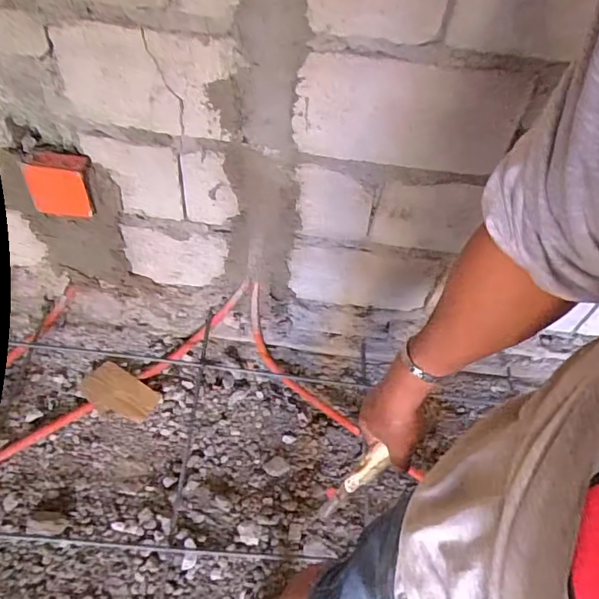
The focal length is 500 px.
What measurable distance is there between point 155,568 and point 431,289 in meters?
0.874

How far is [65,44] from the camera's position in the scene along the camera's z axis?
843mm

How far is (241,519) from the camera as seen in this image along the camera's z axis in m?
1.085

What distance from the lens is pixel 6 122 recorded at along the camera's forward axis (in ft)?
3.255

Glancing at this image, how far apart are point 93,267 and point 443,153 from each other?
2.876ft

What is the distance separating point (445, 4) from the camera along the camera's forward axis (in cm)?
72.8

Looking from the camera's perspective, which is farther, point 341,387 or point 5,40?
point 341,387

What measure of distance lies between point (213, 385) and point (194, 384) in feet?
0.150

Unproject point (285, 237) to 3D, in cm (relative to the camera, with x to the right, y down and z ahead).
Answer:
(-3.3, -14.3, 114.6)

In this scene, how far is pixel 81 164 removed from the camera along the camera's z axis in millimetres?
1028

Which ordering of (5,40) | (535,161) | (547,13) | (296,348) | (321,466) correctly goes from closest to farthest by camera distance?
(535,161) → (547,13) → (5,40) → (321,466) → (296,348)

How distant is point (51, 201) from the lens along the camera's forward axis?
3.630 feet

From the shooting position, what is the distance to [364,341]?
4.322 feet

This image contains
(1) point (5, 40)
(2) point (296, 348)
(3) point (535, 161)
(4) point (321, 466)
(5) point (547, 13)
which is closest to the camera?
(3) point (535, 161)

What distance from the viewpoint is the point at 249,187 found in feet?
3.362

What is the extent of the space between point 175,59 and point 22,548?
1001 mm

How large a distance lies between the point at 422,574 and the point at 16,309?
1241 millimetres

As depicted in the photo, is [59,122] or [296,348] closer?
[59,122]

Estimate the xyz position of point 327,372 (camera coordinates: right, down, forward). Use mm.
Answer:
(74, 192, 1313)

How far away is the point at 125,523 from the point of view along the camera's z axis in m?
1.057

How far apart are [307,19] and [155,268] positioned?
71.8cm

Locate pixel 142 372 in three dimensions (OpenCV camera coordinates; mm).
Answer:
(-391, 182, 1241)

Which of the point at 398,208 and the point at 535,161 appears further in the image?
the point at 398,208
